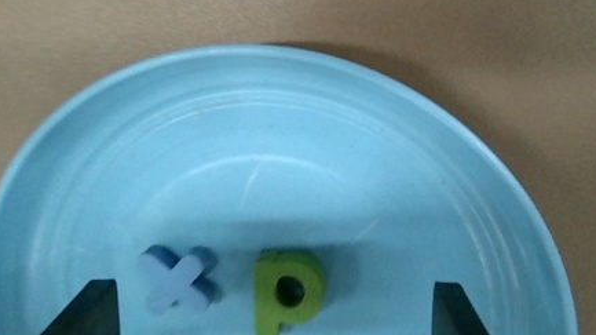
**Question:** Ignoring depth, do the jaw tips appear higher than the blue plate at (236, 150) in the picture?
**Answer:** No.

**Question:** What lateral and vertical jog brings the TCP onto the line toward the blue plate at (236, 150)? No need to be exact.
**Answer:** You'd go 1 cm left and 5 cm up.

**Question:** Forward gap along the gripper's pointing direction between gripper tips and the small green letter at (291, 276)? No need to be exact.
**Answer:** Estimated 2 cm.

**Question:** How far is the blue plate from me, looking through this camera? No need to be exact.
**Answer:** Around 18 cm.

